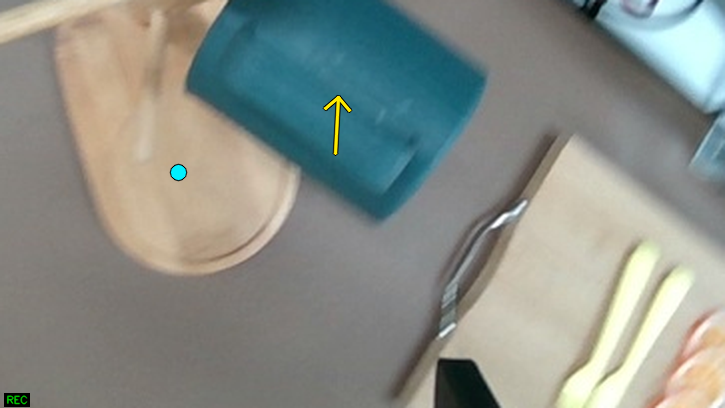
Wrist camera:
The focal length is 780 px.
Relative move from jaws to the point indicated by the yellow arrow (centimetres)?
Should be 4.0 centimeters right, 5.7 centimeters up and 11.7 centimeters forward.
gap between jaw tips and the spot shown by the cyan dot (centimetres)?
Estimated at 35.2 centimeters.
